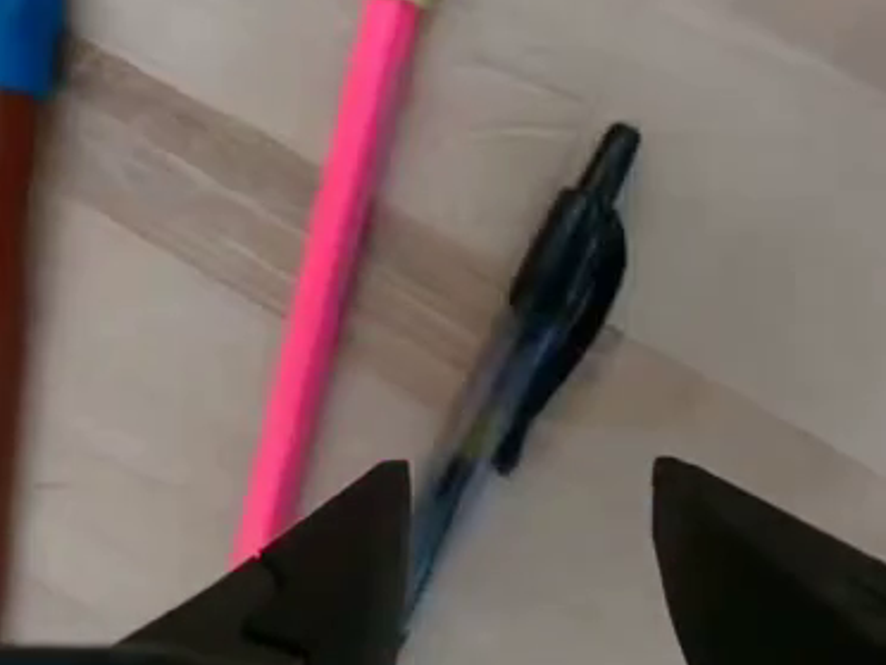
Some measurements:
To set a block down between the black pen located at (525, 365) and the pink pencil located at (315, 256) in the image, which side of the pink pencil located at (315, 256) should it go on, right or left? Right.
Trimming the picture from its right side, which would disappear sooner: the pink pencil located at (315, 256) or the black pen located at (525, 365)? The black pen.
If the photo is cropped starting at the upper edge, would the pink pencil located at (315, 256) be removed before the black pen located at (525, 365)? Yes.
